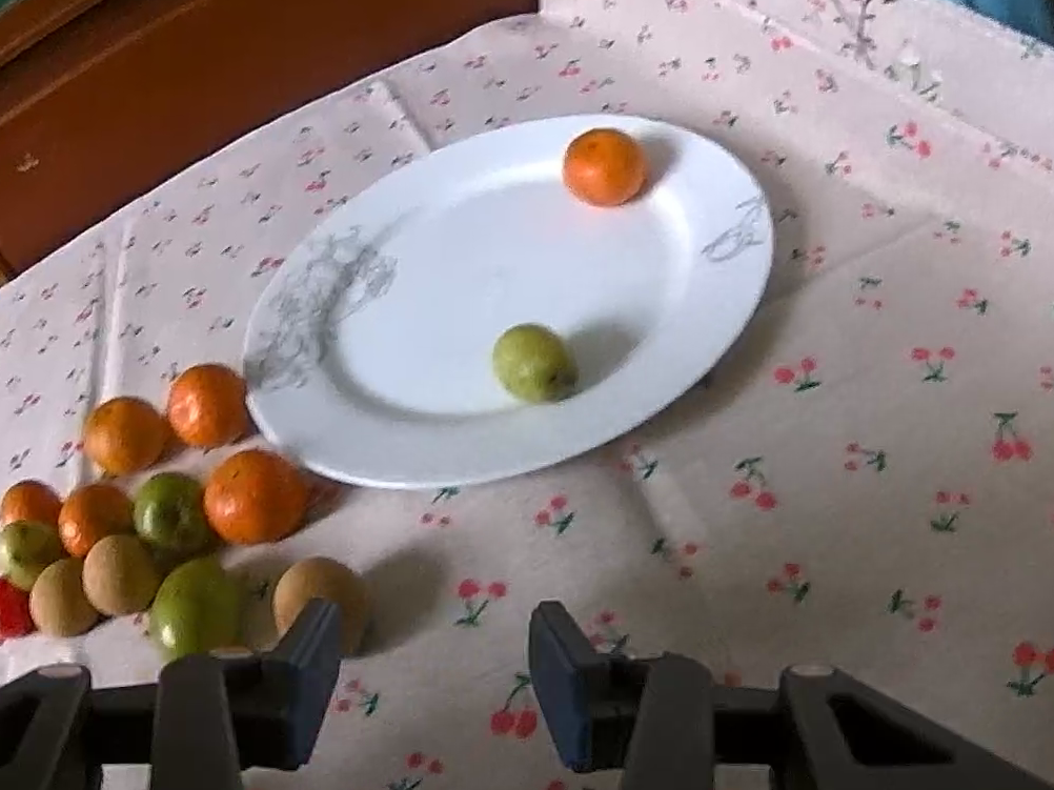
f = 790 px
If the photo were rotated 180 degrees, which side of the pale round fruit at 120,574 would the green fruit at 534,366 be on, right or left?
Left

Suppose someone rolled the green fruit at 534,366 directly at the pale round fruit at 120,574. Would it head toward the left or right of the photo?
Left

